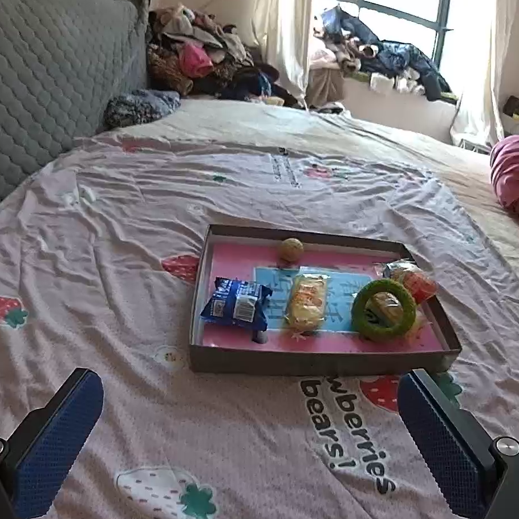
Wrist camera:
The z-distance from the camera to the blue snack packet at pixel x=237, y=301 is 385 millimetres.
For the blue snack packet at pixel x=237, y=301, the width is 60 millimetres.
